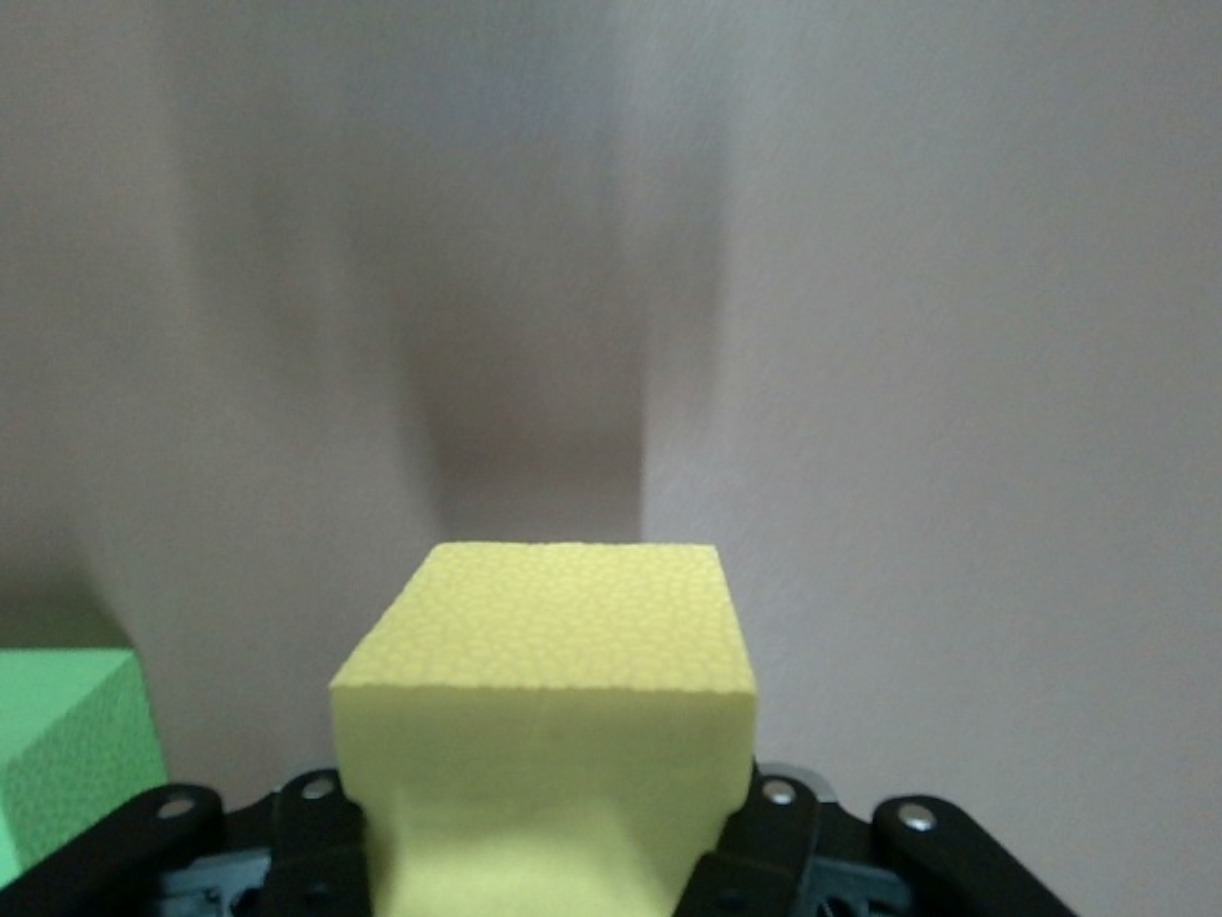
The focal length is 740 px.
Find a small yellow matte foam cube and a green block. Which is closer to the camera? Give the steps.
Small yellow matte foam cube: at (545, 707), depth: about 10.1 cm
Green block: at (79, 736), depth: about 21.2 cm
Depths: 10.1 < 21.2
Answer: small yellow matte foam cube
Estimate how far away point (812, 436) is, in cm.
22.3
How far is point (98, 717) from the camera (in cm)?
22.0
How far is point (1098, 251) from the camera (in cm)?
20.9
